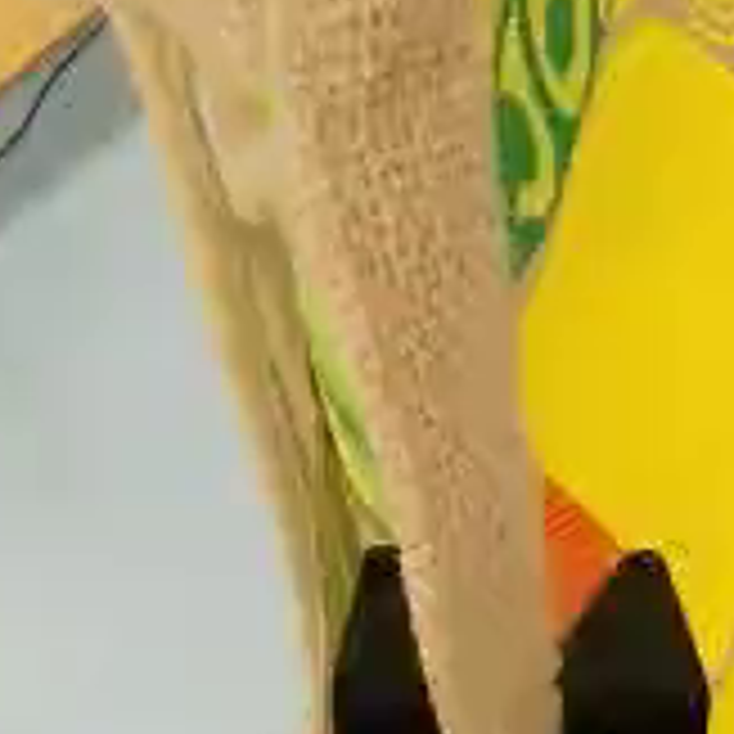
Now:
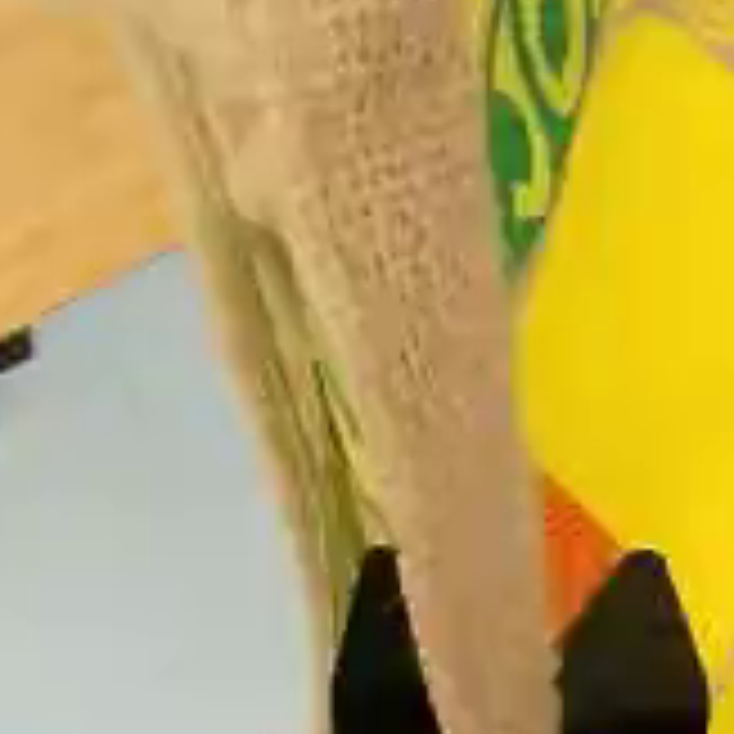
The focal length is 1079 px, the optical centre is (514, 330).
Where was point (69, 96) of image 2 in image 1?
out of view
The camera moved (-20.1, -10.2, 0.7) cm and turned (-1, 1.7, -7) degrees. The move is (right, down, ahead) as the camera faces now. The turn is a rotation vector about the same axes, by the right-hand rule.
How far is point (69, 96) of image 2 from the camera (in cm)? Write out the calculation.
Same point in image 1: out of view, so can't triangulate
Depth by eye ≈ 64.6 cm
